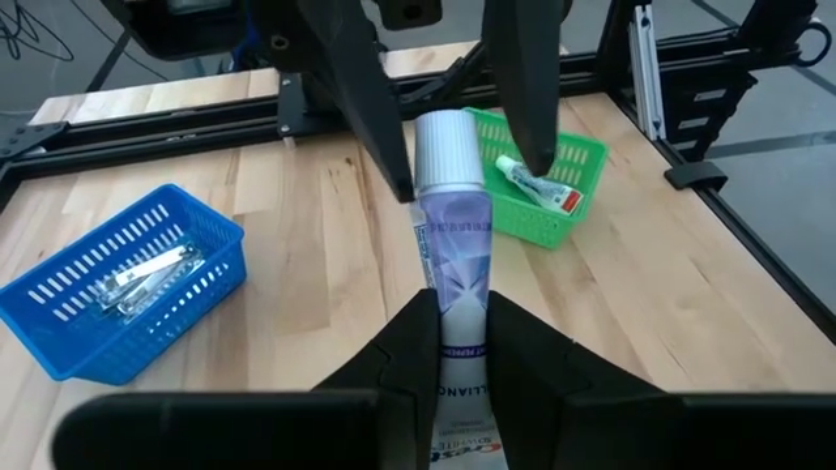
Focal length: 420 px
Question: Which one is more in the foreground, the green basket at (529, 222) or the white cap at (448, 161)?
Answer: The white cap.

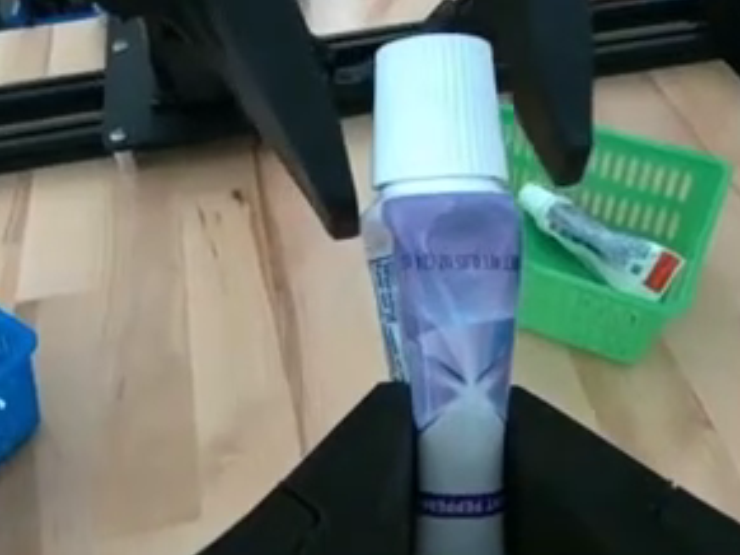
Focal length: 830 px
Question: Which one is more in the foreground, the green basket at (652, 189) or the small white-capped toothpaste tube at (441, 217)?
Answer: The small white-capped toothpaste tube.

